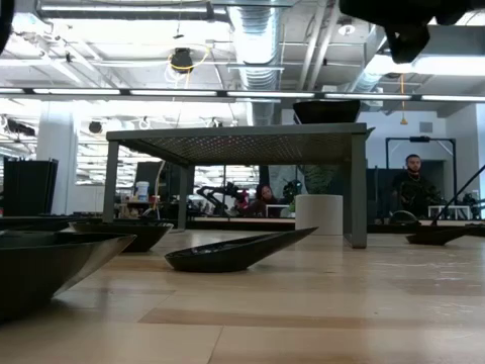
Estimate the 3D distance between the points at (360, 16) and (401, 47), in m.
0.101
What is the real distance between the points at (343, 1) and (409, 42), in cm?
11.3
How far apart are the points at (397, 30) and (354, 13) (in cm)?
4.6
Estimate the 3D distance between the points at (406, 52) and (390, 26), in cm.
5.0
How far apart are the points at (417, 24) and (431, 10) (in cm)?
2.4
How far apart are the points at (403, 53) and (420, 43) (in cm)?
1.7
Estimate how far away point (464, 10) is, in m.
0.280
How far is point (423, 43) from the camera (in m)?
0.330
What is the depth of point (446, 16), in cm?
29.4
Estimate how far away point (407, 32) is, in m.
0.301
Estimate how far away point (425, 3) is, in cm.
26.1
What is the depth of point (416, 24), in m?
0.289
